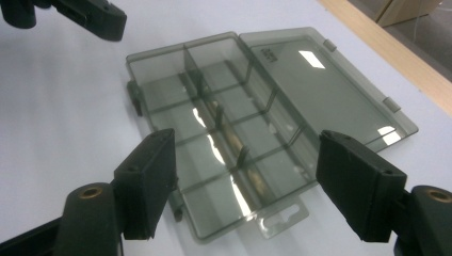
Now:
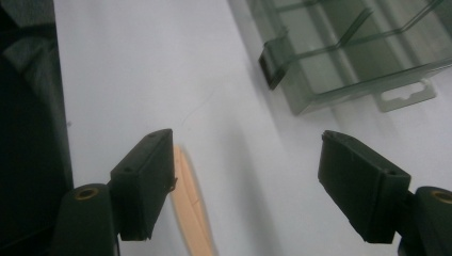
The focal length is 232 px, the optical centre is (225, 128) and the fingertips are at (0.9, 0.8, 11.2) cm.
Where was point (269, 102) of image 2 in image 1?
[178, 234]
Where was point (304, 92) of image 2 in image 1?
[194, 234]
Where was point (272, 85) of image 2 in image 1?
[177, 218]
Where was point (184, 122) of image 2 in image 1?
out of view
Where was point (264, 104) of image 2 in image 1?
[175, 236]
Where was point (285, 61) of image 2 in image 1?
[180, 204]
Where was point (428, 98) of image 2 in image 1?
[305, 217]
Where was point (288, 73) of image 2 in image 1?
[184, 212]
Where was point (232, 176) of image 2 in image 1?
out of view
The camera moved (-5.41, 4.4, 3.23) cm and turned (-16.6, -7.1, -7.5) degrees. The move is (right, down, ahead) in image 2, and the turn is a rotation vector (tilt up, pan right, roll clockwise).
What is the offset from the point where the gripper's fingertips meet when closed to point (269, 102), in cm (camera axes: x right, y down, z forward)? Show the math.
Match in image 1: (178, 234)
Lens distortion: small
Corrected for the turn = (178, 234) rotated by (16.6, 7.1, 7.5) degrees = (202, 155)
Disparity in x = 202 - 269 = -67 px
Pixels from centre = 202 - 225 = -23 px
Depth = (focal length × move right - pixels from centre × move ahead) / disparity = (232 × (-5.41) - (-23) × 3.23) / (-67) = (-1255.12 - (-74.29)) / (-67) = -1180.83 / (-67) = 17.6 cm
Right of the camera = (x - centre x) × depth / focal length = (269 - 225) × 17.6 / 232 = 3.3 cm
Down from the camera = (y - centre y) × depth / focal length = (102 - 128) × 17.6 / 232 = -2.0 cm
From the fingertips = (right, down, depth) - fingertips = (3.3, -2.0, 17.6) - (0.9, 0.8, 11.2) = (2.4, -2.8, 6.4) cm
Between the fingers? no
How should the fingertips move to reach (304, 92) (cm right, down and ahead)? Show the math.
Match in image 1: (194, 234)
Lens distortion: small
Corrected for the turn = (194, 234) rotated by (16.6, 7.1, 7.5) degrees = (216, 157)
Disparity in x = 216 - 304 = -88 px
Pixels from centre = 216 - 225 = -9 px
Depth = (focal length × move right - pixels from centre × move ahead) / disparity = (232 × (-5.41) - (-9) × 3.23) / (-88) = (-1255.12 - (-29.07)) / (-88) = -1226.05 / (-88) = 13.9 cm
Right of the camera = (x - centre x) × depth / focal length = (304 - 225) × 13.9 / 232 = 4.7 cm
Down from the camera = (y - centre y) × depth / focal length = (92 - 128) × 13.9 / 232 = -2.2 cm
From the fingertips = (right, down, depth) - fingertips = (4.7, -2.2, 13.9) - (0.9, 0.8, 11.2) = (3.8, -3.0, 2.7) cm
Between the fingers? no
